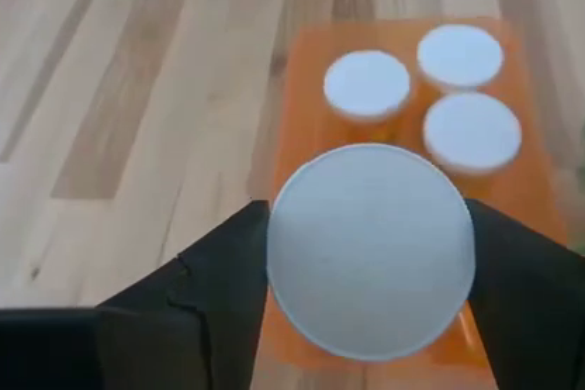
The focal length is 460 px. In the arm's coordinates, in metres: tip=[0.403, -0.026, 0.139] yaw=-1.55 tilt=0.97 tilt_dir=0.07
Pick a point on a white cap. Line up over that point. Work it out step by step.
White cap: pixel (373, 251)
Spot straight below the gripper: (364, 217)
Gap right in the image ≈ 0.001 m
Gap up in the image ≈ -0.012 m
Image right, in the arm's axes = (cos(yaw), sin(yaw)) = (cos(-1.55), sin(-1.55)) = (0.021, -1.000)
Image up, in the arm's axes = (-sin(yaw), cos(yaw)) = (1.000, 0.021)
Move = gap right × image right + gap up × image up = 0.001 × (0.021, -1.000) + (-0.012) × (1.000, 0.021) = (-0.012, -0.001) m
Target = tip + move = (0.403, -0.026) + (-0.012, -0.001) = (0.391, -0.027) m
Distance to move = √((-0.012)² + (-0.001)²) = 0.012 m
Lined up before the move (within 0.02 m)? 0.012 < 0.02, so yes
